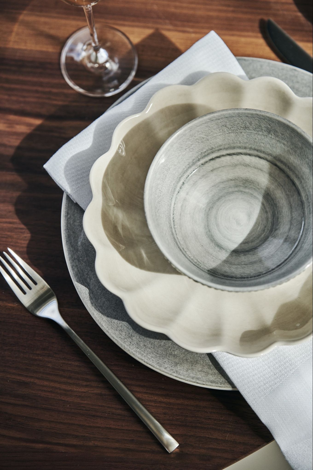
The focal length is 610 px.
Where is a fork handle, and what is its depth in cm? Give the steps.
Pixel: (126, 394)
Edges: (62, 322), (174, 448)
Size in the image = √((174 − 62)² + (448 − 322)²) = 169 px
True size ≈ 13.0 cm
Distance from the camera = focal length × true size ÷ size in the image = 610 × 13.0 ÷ 169 = 46.9 cm
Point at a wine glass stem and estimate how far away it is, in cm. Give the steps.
Pixel: (92, 27)
Edges: (87, 6), (97, 51)
Size in the image = √((97 − 87)² + (51 − 6)²) = 46 px
True size ≈ 3.8 cm
Distance from the camera = focal length × true size ÷ size in the image = 610 × 3.8 ÷ 46 = 50.4 cm
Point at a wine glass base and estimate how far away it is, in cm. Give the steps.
Pixel: (98, 64)
Edges: (61, 64), (137, 60)
Size in the image = √((137 − 61)² + (64 − 60)²) = 76 px
True size ≈ 6.8 cm
Distance from the camera = focal length × true size ÷ size in the image = 610 × 6.8 ÷ 76 = 54.6 cm
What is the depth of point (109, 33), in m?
0.547
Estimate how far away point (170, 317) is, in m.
0.424
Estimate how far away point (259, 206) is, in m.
0.441
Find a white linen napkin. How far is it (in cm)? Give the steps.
Pixel: (104, 127)
Edges: (55, 180), (222, 41)
Size in the image = √((222 − 55)² + (180 − 41)²) = 217 px
True size ≈ 16.9 cm
Distance from the camera = focal length × true size ÷ size in the image = 610 × 16.9 ÷ 217 = 47.5 cm
